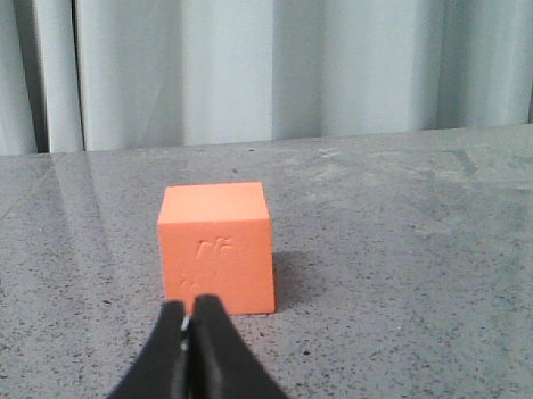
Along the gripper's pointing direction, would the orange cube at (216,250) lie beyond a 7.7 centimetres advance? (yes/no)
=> Yes
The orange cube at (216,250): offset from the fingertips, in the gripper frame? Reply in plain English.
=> The fingertips will meet the orange cube at (216,250) after a gripper-frame move of 1.1 centimetres right, 6.9 centimetres down and 17.6 centimetres forward.
